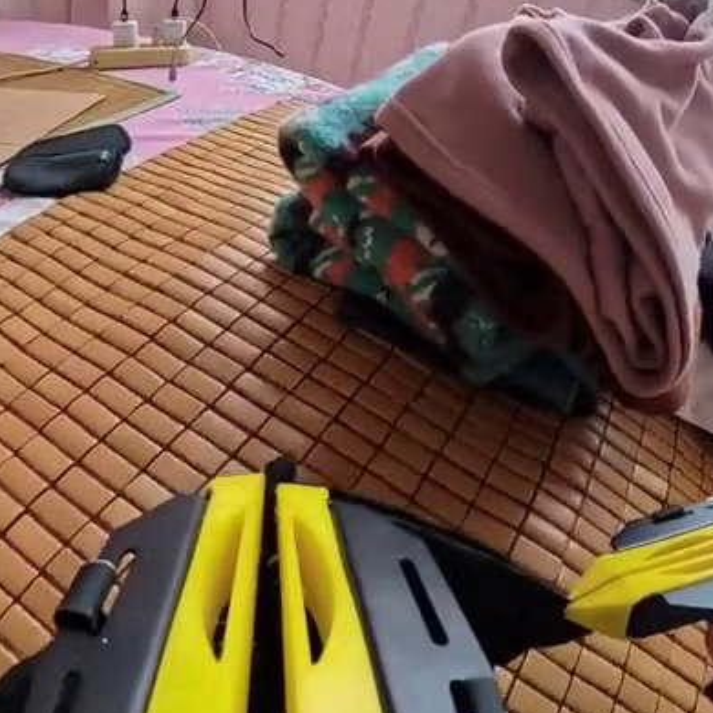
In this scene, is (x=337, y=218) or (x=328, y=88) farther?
(x=328, y=88)

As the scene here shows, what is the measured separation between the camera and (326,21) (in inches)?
53.54

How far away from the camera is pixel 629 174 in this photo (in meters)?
0.288

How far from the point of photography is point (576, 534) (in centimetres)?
38.3

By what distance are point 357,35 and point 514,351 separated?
1.302m

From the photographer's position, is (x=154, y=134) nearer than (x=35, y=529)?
No

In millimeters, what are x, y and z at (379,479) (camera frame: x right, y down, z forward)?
(18, 91, 376)

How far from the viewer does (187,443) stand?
358 mm

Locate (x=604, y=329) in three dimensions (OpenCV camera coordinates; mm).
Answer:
(164, -23, 330)

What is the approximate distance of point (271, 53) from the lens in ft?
4.802

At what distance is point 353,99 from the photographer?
42.1 centimetres

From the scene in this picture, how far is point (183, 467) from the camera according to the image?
13.52 inches

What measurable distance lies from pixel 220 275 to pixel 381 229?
0.557 ft

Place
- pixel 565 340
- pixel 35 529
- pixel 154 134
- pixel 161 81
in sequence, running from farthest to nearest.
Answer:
pixel 161 81
pixel 154 134
pixel 565 340
pixel 35 529

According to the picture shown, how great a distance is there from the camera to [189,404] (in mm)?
382

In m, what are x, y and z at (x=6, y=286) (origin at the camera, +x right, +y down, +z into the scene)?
(-0.332, -0.084, 0.430)

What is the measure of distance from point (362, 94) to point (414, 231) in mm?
135

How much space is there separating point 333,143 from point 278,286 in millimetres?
155

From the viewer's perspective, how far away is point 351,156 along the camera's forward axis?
0.401m

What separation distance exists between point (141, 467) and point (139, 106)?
2.240 ft

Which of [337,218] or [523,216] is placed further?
[337,218]

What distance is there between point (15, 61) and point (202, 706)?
131.7 centimetres

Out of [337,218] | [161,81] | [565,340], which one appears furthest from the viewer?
[161,81]
